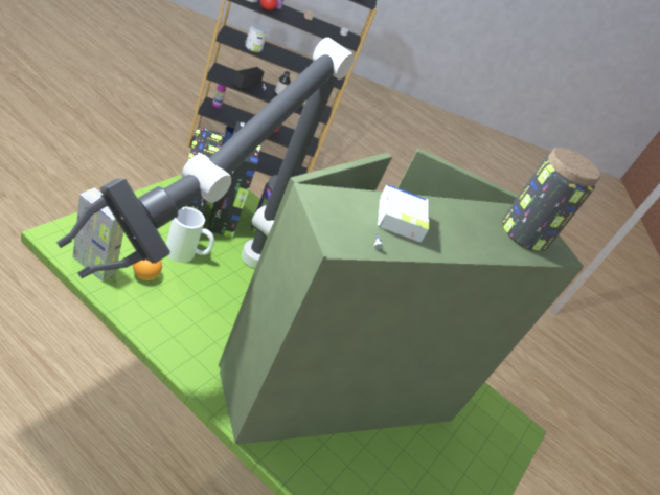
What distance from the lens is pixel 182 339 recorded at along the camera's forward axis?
122.9 centimetres

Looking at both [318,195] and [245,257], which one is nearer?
[318,195]

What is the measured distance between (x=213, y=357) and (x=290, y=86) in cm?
54.7

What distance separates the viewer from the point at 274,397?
1025 mm

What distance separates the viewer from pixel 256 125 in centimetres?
102.3

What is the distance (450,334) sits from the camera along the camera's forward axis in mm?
1052

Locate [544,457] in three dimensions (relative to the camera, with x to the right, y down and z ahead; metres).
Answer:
(0.867, 0.850, 2.483)

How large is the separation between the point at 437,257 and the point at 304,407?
0.380m

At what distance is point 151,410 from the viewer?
202.9 centimetres

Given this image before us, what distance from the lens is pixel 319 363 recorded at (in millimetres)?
992

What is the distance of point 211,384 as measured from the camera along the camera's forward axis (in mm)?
1176

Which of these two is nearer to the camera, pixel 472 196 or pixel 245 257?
pixel 472 196

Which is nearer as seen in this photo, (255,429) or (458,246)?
(458,246)

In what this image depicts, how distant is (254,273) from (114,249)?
35.4cm

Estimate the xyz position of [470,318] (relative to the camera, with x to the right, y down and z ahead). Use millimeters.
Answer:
(236, 120, 1035)

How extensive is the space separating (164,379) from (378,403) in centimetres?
40.7

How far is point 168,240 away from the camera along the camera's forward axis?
1361 millimetres
